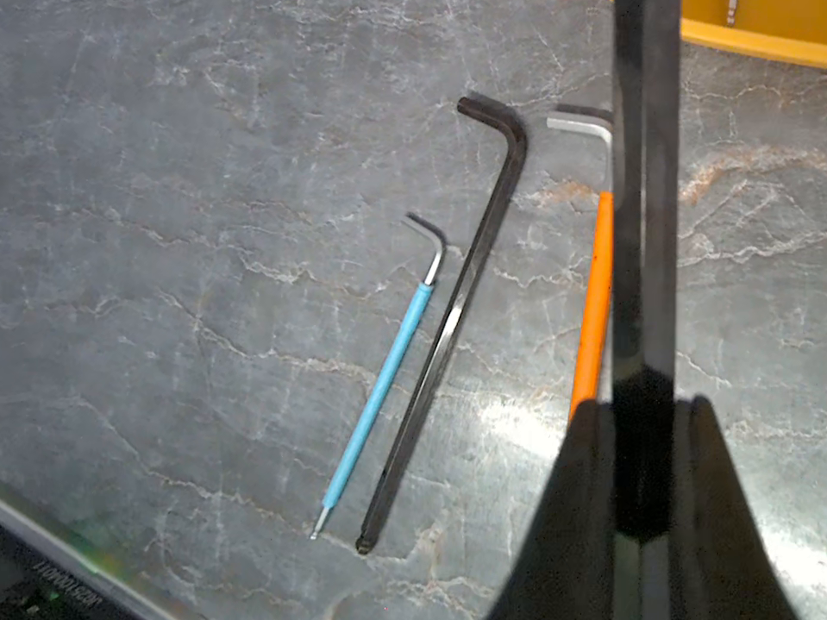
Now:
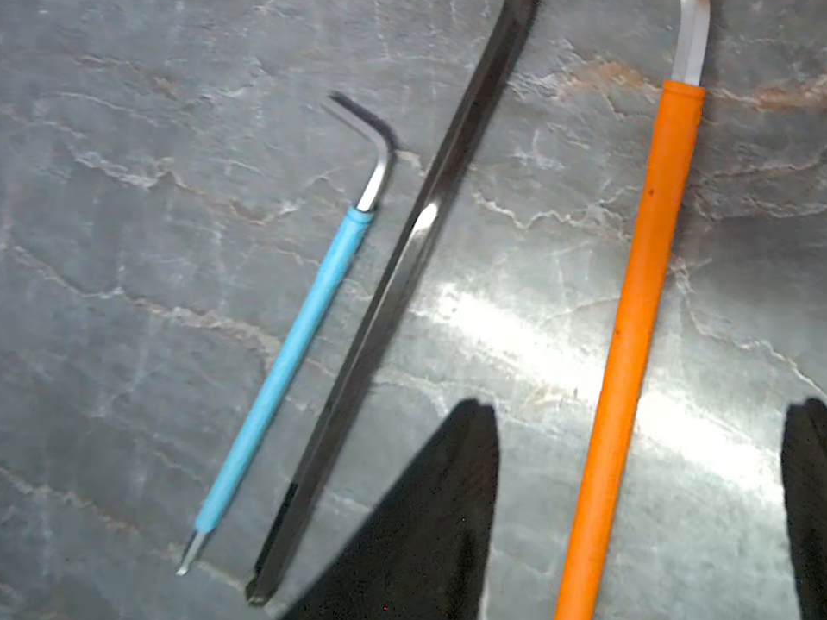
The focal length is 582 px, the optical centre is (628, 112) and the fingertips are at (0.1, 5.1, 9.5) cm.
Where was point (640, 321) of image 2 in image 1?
[595, 340]
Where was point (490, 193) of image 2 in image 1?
[503, 267]
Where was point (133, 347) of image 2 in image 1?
[280, 388]
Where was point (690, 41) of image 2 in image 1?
[616, 167]
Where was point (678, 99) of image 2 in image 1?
[610, 202]
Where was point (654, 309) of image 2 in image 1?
[603, 331]
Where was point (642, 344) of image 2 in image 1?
[597, 355]
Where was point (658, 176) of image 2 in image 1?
[601, 248]
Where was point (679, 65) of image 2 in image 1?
[611, 182]
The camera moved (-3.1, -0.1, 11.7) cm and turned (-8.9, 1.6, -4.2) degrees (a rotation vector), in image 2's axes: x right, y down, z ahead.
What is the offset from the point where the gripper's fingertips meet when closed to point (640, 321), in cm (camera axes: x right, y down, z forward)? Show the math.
In image 1: (595, 340)
Lens distortion: small, but non-square pixels can throw off triangulation
Depth by eye ≈ 15.5 cm
Right of the camera ≈ 0.3 cm
Down from the camera ≈ 5.2 cm
Offset = (right, down, depth) - fingertips = (0.3, 5.2, 15.5) - (0.1, 5.1, 9.5) = (0.2, 0.1, 6.0) cm
If I closed now, would that point be between the fingertips? no
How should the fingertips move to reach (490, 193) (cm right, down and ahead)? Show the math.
In image 1: (503, 267)
Lens distortion: small, but non-square pixels can throw off triangulation
Depth by eye ≈ 17.1 cm
Right of the camera ≈ -4.1 cm
Down from the camera ≈ 2.2 cm
Offset = (right, down, depth) - fingertips = (-4.1, 2.2, 17.1) - (0.1, 5.1, 9.5) = (-4.2, -2.9, 7.6) cm
If I closed now, would that point be between the fingertips? no
